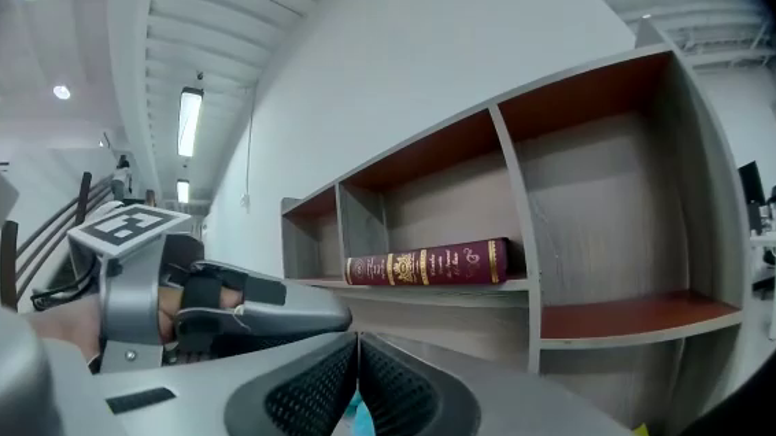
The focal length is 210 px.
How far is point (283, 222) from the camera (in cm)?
63.3
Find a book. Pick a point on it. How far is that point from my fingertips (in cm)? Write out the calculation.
Where the fingertips would meet: at (351, 333), depth ≈ 10.7 cm
Book: at (473, 262), depth ≈ 19.6 cm
Ahead = object depth - fingertip depth = 19.6 - 10.7 = 8.9 cm
Right of the fingertips ≈ 11.8 cm
Down from the fingertips ≈ -2.6 cm
Straight-line distance = √(ahead² + right² + down²) = √(8.9² + 11.8² + (-2.6)²) = 15.0 cm
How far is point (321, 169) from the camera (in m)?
0.736
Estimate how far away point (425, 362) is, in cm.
7.3
